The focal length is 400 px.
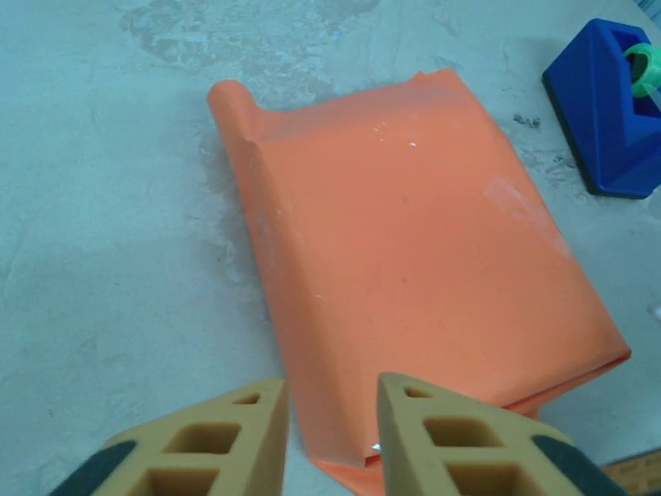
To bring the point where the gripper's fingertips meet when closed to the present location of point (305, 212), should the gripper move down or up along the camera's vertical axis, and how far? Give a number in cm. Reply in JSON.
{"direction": "up", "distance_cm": 5.0}

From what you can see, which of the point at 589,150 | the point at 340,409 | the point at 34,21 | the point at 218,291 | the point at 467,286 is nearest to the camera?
the point at 340,409

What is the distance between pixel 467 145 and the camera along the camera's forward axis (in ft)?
0.75

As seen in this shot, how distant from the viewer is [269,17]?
35.5cm

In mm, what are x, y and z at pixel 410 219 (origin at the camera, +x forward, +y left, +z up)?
(199, -42, 13)

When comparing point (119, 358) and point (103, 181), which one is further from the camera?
point (103, 181)

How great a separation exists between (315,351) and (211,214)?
12.4 cm

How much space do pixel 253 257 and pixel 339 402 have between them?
11.4cm

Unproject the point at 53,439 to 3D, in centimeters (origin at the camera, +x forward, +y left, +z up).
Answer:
(18.5, 12.7, -9.0)

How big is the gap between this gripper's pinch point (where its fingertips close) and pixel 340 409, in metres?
0.08

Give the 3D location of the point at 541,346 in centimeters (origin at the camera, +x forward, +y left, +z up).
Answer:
(18.6, -10.0, -4.7)

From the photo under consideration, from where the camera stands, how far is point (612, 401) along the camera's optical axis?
0.27 metres

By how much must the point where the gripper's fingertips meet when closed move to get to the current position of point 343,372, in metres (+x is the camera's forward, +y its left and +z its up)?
(0.071, -0.006, -0.018)

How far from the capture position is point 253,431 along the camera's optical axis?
0.220 ft

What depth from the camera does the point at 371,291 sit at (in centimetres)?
17.8

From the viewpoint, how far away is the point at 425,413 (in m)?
0.07

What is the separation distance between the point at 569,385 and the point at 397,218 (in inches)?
4.45

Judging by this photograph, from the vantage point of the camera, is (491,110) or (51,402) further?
(491,110)

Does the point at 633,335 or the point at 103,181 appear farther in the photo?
the point at 633,335

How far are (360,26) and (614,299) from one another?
32.2 centimetres

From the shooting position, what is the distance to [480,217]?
211 mm

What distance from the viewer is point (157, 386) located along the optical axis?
0.21 meters

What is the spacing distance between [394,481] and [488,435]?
0.02 metres

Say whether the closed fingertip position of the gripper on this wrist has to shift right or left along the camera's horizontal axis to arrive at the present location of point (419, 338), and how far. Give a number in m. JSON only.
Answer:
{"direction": "right", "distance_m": 0.039}

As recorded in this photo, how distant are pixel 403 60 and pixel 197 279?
27.9 centimetres

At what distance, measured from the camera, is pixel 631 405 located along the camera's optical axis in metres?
0.27

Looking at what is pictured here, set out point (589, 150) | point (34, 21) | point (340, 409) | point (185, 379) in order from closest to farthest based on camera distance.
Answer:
point (340, 409), point (185, 379), point (34, 21), point (589, 150)
